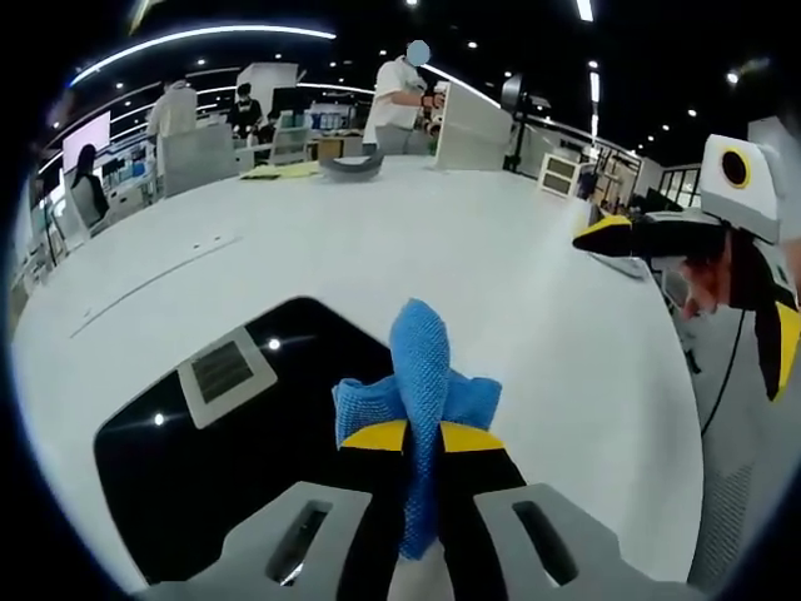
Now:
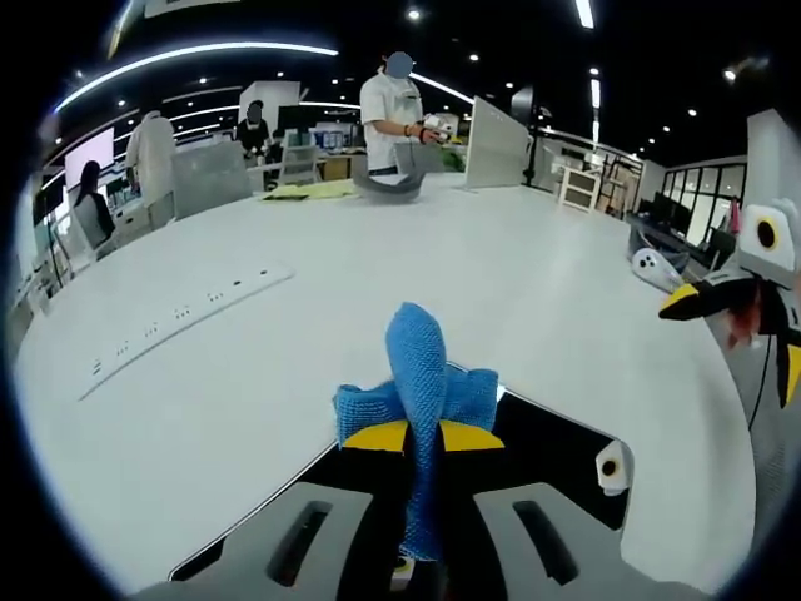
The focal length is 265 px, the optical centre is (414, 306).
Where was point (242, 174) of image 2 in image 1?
[229, 154]
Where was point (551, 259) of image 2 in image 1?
[485, 231]
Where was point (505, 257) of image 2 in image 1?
[432, 226]
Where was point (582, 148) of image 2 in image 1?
[581, 141]
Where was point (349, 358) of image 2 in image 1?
[250, 296]
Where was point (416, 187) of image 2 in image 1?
[376, 166]
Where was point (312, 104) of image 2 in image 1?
[309, 86]
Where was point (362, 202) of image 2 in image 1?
[326, 181]
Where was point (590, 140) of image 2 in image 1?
[588, 134]
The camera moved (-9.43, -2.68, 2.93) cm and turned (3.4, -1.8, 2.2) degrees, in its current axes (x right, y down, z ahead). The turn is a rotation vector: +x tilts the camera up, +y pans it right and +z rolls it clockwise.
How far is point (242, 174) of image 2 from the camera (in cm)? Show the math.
Same point in image 1: (229, 154)
Lens distortion: too large to triangulate
Depth ≈ 110.6 cm
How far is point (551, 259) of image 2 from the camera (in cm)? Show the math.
Same point in image 1: (485, 231)
Lens distortion: too large to triangulate
Depth ≈ 37.5 cm
